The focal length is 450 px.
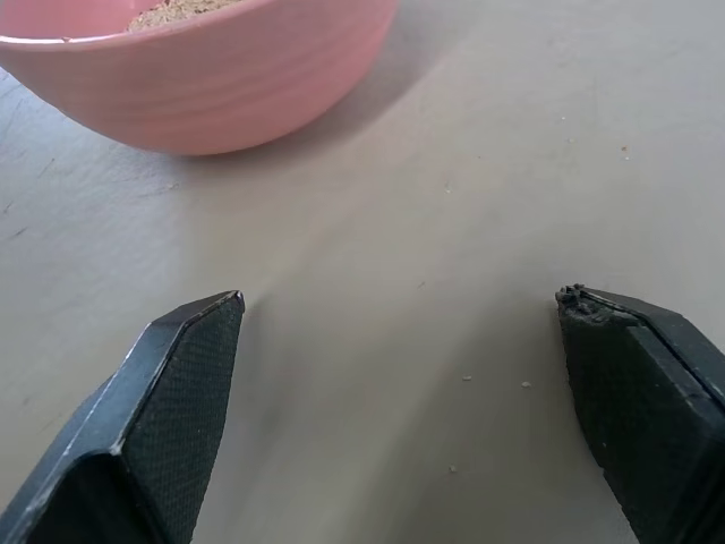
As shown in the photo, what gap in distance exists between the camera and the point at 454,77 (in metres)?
0.149

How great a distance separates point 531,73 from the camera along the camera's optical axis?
0.472 feet

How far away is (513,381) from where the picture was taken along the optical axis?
0.307ft

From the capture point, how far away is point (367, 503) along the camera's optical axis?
0.277ft

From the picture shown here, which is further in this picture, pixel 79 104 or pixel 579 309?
pixel 79 104

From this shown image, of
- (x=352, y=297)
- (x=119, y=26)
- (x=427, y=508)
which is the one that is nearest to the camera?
(x=427, y=508)

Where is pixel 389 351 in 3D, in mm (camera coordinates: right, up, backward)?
(7, -18, -100)

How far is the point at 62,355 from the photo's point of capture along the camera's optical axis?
0.356ft

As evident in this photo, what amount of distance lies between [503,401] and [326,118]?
0.102 metres

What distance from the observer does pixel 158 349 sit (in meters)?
0.069

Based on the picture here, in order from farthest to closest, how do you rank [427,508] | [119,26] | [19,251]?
[119,26] → [19,251] → [427,508]

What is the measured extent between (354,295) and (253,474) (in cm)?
4.4

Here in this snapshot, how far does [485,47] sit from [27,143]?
172mm

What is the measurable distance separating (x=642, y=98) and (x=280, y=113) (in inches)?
4.17

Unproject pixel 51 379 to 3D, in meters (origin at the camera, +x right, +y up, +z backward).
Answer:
(-0.074, -0.026, -0.107)

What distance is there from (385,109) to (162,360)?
0.357 ft

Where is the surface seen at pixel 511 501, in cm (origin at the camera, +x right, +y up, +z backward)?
(2.8, -4.2, -8.1)

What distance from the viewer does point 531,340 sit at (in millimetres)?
98

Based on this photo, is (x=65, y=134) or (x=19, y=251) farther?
(x=65, y=134)

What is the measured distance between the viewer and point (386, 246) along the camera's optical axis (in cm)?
11.3

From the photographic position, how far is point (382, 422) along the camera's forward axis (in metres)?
0.091

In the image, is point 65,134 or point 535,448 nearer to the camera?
point 535,448
